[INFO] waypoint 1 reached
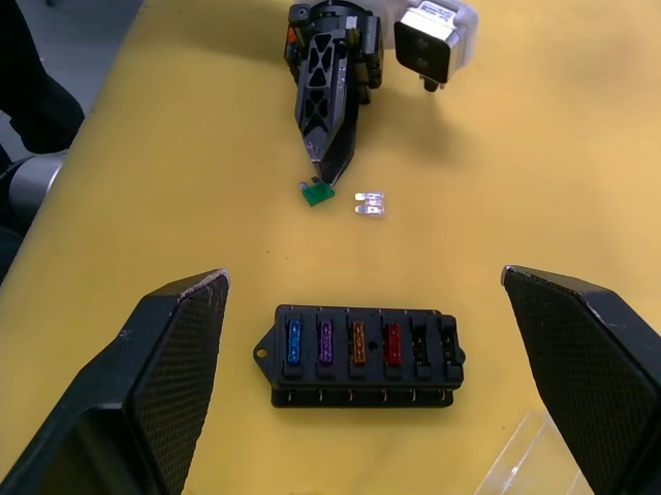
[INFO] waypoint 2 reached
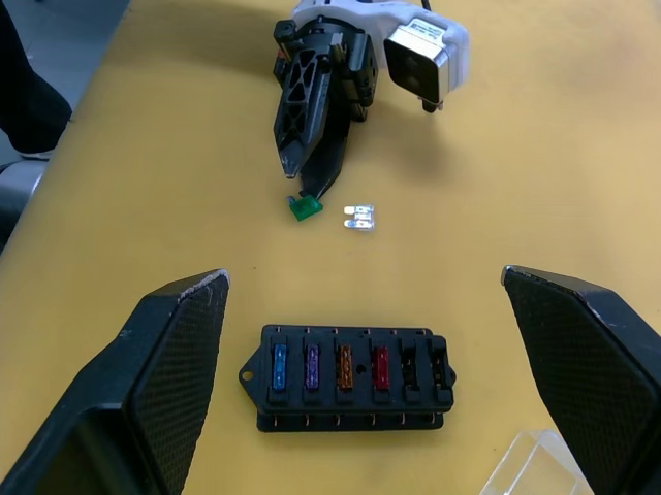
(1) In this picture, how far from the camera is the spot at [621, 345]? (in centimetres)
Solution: 6.3 cm
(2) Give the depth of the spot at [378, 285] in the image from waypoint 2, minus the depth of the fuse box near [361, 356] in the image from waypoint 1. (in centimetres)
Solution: 4.8 cm
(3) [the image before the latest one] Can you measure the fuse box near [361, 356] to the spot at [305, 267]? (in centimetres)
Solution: 6.6 cm
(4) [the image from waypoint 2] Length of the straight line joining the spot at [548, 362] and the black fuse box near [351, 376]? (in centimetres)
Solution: 11.4 cm
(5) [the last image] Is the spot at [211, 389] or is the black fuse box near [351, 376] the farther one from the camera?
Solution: the black fuse box near [351, 376]
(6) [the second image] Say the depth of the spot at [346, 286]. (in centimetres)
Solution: 23.4 cm
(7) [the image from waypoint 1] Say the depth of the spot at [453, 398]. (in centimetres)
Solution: 20.1 cm
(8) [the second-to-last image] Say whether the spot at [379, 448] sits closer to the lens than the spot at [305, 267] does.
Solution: yes
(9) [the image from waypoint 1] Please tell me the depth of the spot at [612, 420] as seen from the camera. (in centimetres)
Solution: 6.4 cm
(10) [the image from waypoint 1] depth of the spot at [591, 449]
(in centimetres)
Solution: 6.9 cm
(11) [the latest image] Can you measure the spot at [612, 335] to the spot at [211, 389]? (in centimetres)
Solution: 7.7 cm
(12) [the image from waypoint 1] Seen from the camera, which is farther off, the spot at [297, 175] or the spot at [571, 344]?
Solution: the spot at [297, 175]
